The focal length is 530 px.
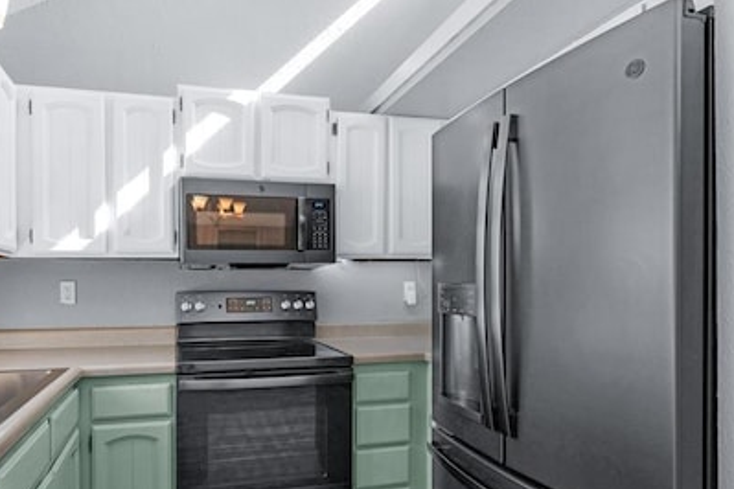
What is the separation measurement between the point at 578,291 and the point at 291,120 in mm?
1720

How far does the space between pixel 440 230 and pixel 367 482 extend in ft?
4.11

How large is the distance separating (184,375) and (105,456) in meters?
0.43

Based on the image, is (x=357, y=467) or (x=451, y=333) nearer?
(x=451, y=333)

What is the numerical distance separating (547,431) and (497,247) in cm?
47

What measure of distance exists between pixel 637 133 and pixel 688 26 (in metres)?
0.21

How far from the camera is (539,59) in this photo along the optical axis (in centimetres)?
243

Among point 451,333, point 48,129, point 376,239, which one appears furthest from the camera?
point 376,239

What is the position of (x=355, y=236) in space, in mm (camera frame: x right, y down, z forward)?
(-69, -36, 2755)

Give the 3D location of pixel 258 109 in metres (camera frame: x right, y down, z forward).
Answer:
(-0.52, -0.63, 2.52)

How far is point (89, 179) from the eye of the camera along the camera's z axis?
89.9 inches

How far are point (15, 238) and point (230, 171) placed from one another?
3.19 feet

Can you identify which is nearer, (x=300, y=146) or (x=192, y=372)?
(x=192, y=372)

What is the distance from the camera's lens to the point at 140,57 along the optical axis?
273 centimetres

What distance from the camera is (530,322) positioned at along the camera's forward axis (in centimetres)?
139

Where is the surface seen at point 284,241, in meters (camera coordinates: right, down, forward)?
(-0.40, -0.01, 2.48)

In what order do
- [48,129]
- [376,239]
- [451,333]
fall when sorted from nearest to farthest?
[451,333] < [48,129] < [376,239]

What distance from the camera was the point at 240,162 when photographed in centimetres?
248

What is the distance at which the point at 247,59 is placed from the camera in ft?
9.54

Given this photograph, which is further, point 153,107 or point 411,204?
point 411,204

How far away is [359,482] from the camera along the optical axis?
91.8 inches

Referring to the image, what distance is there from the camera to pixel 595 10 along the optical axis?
1974mm

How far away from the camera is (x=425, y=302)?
10.7ft
